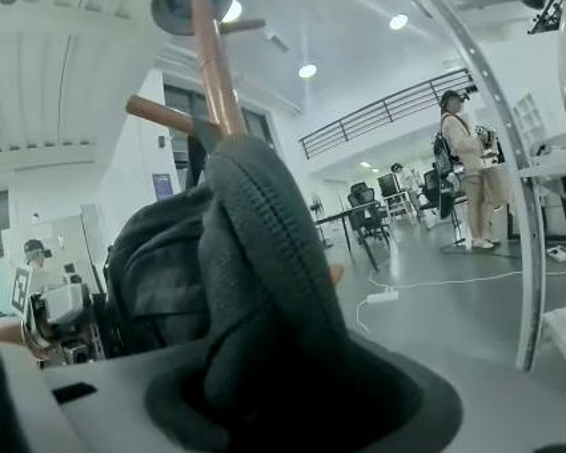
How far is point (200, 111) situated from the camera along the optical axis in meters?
4.13

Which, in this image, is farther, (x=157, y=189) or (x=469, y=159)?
(x=157, y=189)

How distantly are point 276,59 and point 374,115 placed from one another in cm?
297.0

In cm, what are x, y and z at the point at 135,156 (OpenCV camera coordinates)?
(-229.4, -108.2, 269.1)

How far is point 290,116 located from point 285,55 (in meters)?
2.21

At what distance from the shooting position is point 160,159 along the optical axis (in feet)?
9.77

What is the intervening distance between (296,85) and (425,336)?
642.1cm

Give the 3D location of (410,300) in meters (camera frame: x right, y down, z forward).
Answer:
(0.883, 0.515, 1.183)

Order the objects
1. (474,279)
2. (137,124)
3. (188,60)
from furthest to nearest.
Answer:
1. (188,60)
2. (137,124)
3. (474,279)

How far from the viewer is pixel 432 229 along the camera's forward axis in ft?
9.12

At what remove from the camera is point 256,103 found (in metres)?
5.19

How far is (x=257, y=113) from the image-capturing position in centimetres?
552.7

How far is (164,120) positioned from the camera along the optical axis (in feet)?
0.53

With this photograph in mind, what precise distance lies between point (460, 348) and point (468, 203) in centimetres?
146.9

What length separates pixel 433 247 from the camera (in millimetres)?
2006

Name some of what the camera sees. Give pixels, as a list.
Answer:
- bag (261, 296)

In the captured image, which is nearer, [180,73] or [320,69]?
[180,73]

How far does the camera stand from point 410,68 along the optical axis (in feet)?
12.75
